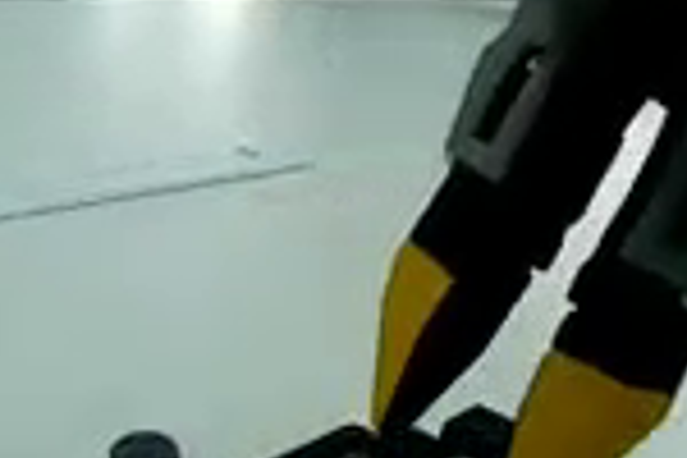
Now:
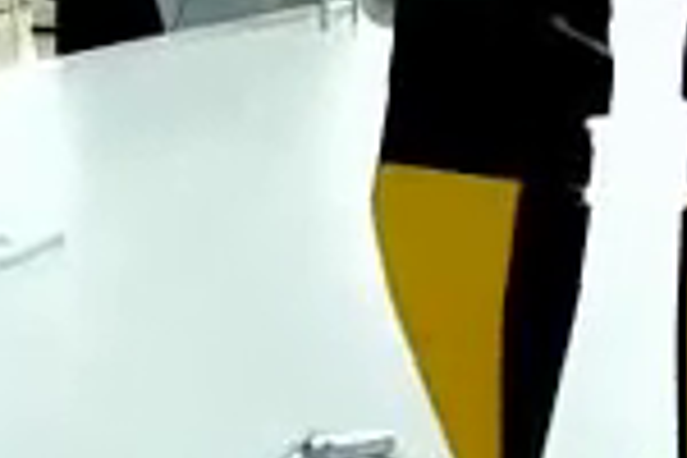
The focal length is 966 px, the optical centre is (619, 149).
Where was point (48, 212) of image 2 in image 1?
[297, 139]
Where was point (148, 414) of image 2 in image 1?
hidden
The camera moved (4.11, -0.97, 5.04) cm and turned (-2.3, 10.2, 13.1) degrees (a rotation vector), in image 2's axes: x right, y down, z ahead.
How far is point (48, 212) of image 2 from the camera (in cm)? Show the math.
In image 1: (297, 139)
Lens distortion: too large to triangulate
Depth ≈ 59.2 cm
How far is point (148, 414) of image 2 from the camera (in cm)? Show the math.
In image 1: hidden, so can't triangulate
Depth ≈ 36.5 cm
